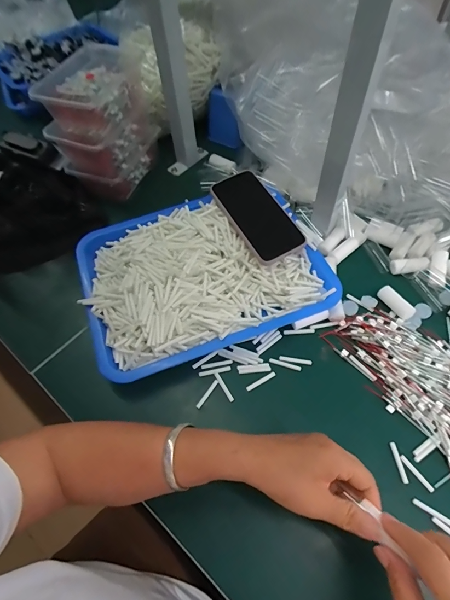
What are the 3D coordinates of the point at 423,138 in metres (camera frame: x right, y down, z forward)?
(0.295, -0.239, 0.503)

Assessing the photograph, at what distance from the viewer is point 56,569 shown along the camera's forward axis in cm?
25.7

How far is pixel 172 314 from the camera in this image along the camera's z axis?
41.7 centimetres

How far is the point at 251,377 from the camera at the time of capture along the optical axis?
418 millimetres

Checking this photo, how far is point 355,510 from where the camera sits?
268 millimetres

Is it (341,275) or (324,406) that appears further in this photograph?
(341,275)

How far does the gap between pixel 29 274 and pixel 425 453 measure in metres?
0.551

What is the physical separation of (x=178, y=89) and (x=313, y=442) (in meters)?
0.516

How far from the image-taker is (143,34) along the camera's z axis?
0.595 m

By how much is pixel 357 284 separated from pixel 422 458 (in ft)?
0.750

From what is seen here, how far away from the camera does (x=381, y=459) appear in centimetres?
36.4

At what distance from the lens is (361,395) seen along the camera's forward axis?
401 mm

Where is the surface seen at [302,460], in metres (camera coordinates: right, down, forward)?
(0.065, 0.135, 0.281)

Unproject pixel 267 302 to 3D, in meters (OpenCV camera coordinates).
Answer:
(0.059, 0.004, 0.466)

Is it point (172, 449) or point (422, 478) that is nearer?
point (172, 449)

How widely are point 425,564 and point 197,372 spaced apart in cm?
27.7

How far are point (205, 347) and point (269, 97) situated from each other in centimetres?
36.7

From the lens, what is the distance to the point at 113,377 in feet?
1.310

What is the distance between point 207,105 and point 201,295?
38.7cm

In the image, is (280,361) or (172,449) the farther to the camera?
(280,361)

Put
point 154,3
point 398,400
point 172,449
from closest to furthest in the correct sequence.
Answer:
1. point 172,449
2. point 398,400
3. point 154,3

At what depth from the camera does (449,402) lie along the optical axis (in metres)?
0.382

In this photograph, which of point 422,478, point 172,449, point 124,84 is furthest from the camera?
point 124,84
